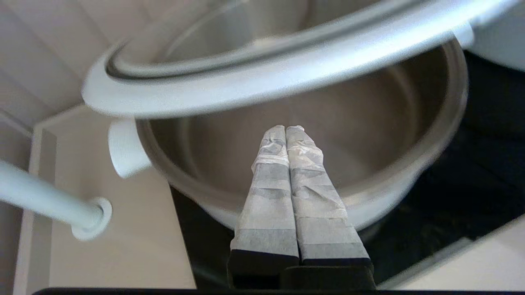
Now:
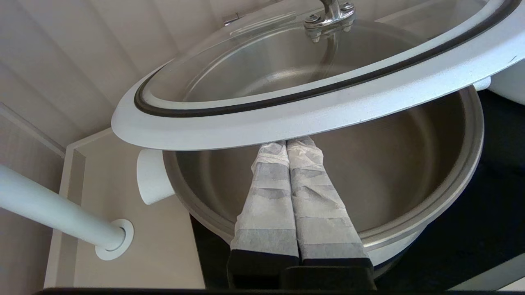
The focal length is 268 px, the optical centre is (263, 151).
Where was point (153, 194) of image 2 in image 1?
[129, 167]
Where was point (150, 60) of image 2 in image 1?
[120, 29]
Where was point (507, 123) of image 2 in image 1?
[485, 89]
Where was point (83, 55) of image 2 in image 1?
[43, 23]
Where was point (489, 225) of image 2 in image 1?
[466, 188]
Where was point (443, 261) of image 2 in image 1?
[423, 224]
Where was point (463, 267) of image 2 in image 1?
[442, 228]
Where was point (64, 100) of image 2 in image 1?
[26, 74]
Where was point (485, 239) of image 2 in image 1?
[462, 201]
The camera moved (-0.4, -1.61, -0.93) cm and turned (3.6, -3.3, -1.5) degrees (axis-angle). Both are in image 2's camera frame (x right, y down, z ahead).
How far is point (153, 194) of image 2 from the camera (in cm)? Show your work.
Same point in image 1: (129, 167)
Lens distortion: small
Without the rotation = (129, 167) rotated by (-3.6, 3.3, 1.5) degrees = (147, 180)
Shift in y = 180 − 194 = -14 px
Pixels from centre = 180 − 151 = 29 px
Depth = (focal length × move down − pixels from centre × move ahead) / shift = (268 × (-1.61) − 29 × (-0.93)) / (-14) = (-431.48 − (-26.97)) / (-14) = -404.51 / (-14) = 28.9 cm
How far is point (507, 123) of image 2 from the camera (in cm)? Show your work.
Same point in image 1: (485, 89)
Lens distortion: small
Without the rotation = (485, 89) rotated by (-3.6, 3.3, 1.5) degrees = (511, 110)
Shift in y = 110 − 123 = -13 px
Pixels from centre = 110 − 151 = -41 px
Depth = (focal length × move down − pixels from centre × move ahead) / shift = (268 × (-1.61) − (-41) × (-0.93)) / (-13) = (-431.48 − 38.13) / (-13) = -469.61 / (-13) = 36.1 cm
